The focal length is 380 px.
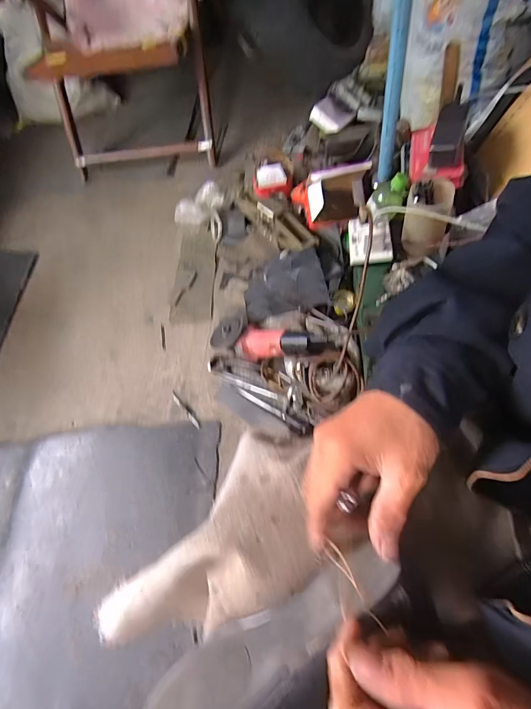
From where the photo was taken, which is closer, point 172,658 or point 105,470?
point 172,658

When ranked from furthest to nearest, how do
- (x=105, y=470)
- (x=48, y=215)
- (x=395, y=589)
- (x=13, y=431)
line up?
(x=48, y=215) → (x=13, y=431) → (x=105, y=470) → (x=395, y=589)

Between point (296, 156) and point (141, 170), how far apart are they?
0.50 m

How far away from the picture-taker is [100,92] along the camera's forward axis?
1269 millimetres

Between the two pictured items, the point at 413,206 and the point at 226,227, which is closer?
the point at 413,206

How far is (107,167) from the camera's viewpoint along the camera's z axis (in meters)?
1.22

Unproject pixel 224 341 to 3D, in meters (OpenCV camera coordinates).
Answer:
(-0.091, -0.027, 0.867)

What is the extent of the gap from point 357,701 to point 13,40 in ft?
4.92

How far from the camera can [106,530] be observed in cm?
71.9

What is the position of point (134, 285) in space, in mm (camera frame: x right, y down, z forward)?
(-346, -180, 1025)

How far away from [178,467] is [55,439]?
0.922 feet

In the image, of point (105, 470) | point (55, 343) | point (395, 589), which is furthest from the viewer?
point (55, 343)

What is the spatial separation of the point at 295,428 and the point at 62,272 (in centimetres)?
79.2

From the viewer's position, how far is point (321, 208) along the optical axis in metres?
0.86

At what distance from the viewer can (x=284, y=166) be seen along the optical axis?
3.466 ft

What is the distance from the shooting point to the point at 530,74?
2.339 ft

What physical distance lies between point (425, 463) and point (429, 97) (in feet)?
2.82

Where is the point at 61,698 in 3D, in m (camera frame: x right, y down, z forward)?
(-0.329, 0.558, 0.597)

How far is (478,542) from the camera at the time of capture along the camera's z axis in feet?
1.01

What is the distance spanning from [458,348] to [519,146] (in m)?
0.69

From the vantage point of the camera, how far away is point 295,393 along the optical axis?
0.82 meters

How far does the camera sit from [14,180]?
1274 mm

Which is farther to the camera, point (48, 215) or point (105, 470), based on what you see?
point (48, 215)
